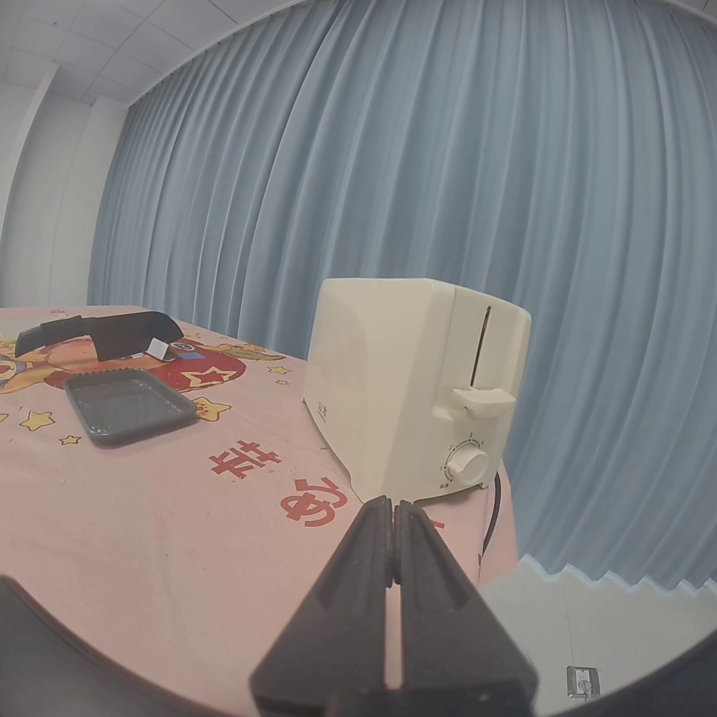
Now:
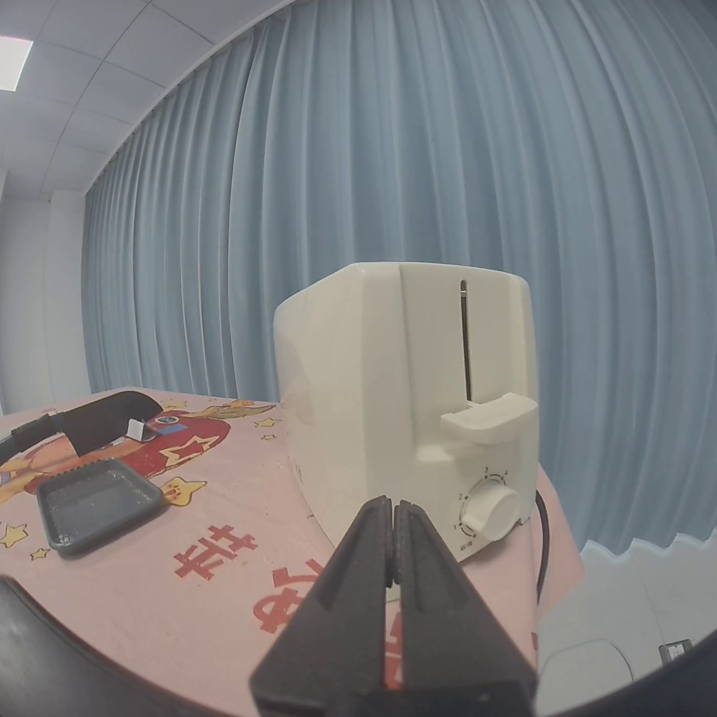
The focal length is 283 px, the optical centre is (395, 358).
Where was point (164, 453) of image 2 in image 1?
[186, 375]
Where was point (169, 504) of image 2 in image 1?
[199, 417]
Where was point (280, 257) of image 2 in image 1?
[311, 219]
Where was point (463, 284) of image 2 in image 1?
[489, 308]
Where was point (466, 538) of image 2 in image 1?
[445, 480]
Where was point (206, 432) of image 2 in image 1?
[224, 365]
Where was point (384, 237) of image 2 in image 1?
[415, 227]
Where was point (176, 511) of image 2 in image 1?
[206, 424]
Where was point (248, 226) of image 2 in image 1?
[288, 181]
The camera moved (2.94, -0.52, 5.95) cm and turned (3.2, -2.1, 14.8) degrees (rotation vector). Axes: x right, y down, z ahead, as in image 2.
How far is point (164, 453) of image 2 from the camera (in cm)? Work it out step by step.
Same point in image 1: (186, 375)
Lens distortion: too large to triangulate
Depth by eye ≈ 27.7 cm
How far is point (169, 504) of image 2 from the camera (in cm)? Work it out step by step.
Same point in image 1: (199, 417)
Lens distortion: too large to triangulate
Depth by eye ≈ 18.1 cm
